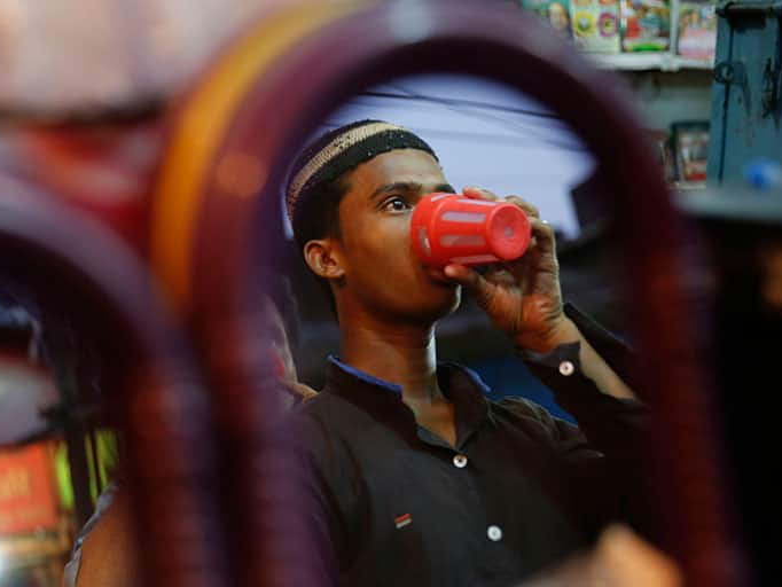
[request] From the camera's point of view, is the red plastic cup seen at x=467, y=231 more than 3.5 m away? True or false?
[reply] False
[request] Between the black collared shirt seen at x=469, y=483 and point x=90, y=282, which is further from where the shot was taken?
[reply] The black collared shirt seen at x=469, y=483 is further.
